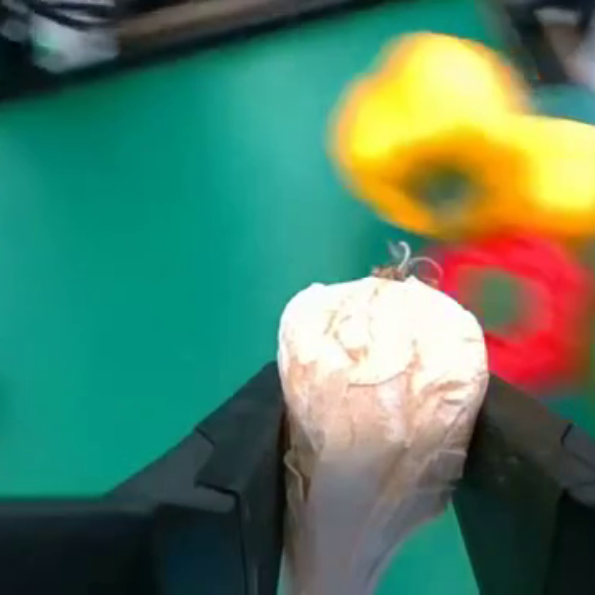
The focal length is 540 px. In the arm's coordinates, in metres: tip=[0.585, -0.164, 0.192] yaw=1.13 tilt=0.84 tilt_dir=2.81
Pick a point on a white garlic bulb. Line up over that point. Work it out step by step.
White garlic bulb: at (377, 397)
Spot straight below the gripper: (351, 386)
Gap right in the picture ≈ 0.005 m
Gap up in the picture ≈ -0.011 m
Picture right, in the arm's axes = (cos(yaw), sin(yaw)) = (cos(1.13), sin(1.13)) = (0.427, 0.904)
Picture up, in the arm's axes = (-sin(yaw), cos(yaw)) = (-0.904, 0.427)
Move = gap right * picture right + gap up * picture up = 0.005 * (0.427, 0.904) + (-0.011) * (-0.904, 0.427) = (0.012, 0.000) m
Target = tip + move = (0.585, -0.164) + (0.012, 0.000) = (0.597, -0.164) m
Length of the move = sqrt(0.012^2 + 0.000^2) = 0.012 m
Lined up before the move (within 0.02 m)? 0.012 < 0.02, so yes
